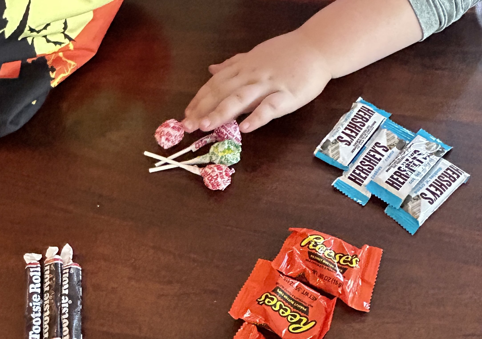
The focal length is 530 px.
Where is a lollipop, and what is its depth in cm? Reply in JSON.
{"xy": [207, 172], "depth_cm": 46.5}
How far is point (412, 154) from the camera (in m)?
0.466
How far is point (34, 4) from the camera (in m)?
0.485
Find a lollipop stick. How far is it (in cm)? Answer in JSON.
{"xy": [191, 147], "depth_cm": 48.7}
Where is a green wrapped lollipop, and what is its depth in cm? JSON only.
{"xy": [214, 156], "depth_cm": 47.3}
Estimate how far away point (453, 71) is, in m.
0.498
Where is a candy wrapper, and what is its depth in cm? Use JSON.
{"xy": [330, 265], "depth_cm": 43.5}
